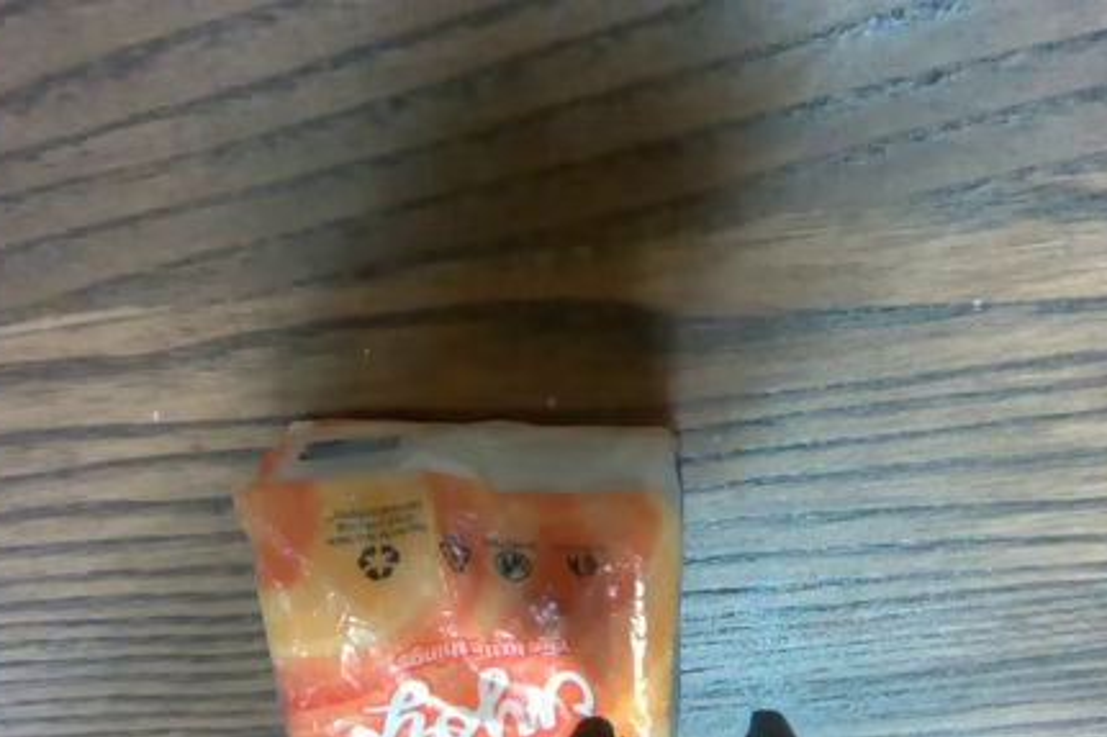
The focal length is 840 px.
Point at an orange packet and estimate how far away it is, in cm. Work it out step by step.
Location: (466, 543)
Endpoints: (276, 672), (674, 672)
Size in pixels = 674 - 276 = 398 px
Physical size: about 5.1 cm
Depth = focal length * physical size / size in pixels = 840 * 5.1 / 398 = 10.8 cm
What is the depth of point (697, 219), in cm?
10.5
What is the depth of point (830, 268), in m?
0.11
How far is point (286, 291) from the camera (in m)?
0.11
